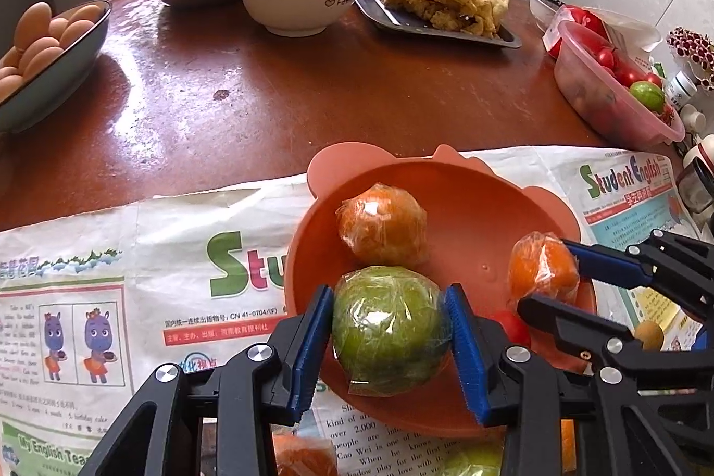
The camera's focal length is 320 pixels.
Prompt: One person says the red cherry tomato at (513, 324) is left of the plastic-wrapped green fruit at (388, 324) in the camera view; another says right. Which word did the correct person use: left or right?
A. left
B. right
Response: B

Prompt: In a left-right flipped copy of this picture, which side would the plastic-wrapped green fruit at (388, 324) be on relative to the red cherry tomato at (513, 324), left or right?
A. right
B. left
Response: A

